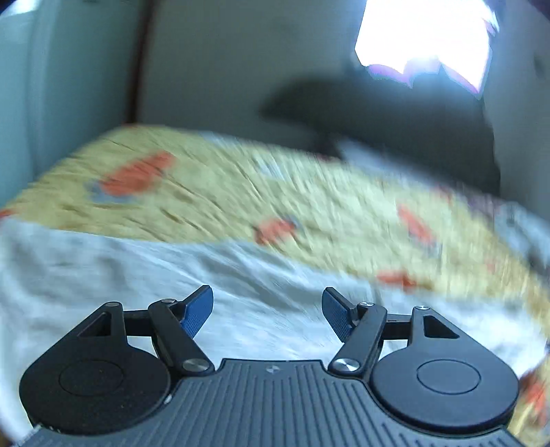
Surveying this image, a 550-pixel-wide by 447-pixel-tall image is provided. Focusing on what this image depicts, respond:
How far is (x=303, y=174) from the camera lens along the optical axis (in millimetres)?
580

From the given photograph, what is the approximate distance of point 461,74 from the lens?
3.536 ft

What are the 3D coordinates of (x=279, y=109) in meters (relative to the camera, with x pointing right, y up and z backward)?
(0.041, 0.662, -1.278)

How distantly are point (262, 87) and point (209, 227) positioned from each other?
116.9 centimetres

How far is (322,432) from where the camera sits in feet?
0.132

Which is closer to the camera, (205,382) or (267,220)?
(205,382)

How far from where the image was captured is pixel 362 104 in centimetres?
125.1

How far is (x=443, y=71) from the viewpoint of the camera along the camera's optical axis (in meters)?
1.087

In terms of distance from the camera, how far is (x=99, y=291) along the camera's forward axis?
18.6 centimetres

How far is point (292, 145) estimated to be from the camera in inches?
54.66

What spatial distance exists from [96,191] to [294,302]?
32.7 centimetres

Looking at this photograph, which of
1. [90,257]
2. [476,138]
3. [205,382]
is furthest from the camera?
[476,138]

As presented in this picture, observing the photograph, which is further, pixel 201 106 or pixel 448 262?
pixel 201 106

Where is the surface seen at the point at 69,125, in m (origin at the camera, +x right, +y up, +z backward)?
(-0.770, 0.408, -0.688)

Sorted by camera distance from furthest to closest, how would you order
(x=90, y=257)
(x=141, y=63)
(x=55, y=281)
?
(x=141, y=63)
(x=90, y=257)
(x=55, y=281)

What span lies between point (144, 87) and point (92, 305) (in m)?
1.419

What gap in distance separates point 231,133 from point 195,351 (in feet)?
4.663

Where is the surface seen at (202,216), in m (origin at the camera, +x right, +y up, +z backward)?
(-0.095, 0.023, -0.347)

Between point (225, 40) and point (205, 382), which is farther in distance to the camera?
point (225, 40)

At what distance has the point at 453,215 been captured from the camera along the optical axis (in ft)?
2.172

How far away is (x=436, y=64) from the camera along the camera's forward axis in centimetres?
107.8

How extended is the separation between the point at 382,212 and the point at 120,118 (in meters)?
1.349

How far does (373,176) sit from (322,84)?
772mm
